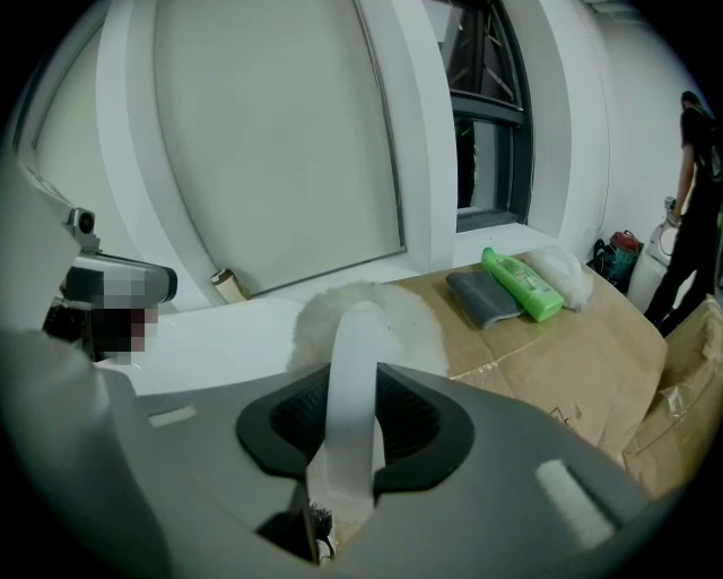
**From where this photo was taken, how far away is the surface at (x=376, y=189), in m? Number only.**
0.561

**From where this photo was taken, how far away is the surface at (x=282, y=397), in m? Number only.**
0.061

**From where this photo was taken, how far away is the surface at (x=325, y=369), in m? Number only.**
0.087

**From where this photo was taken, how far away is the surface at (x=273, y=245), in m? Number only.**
0.622

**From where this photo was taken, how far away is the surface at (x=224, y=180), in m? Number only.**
0.452

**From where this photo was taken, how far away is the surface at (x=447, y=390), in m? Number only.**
0.064

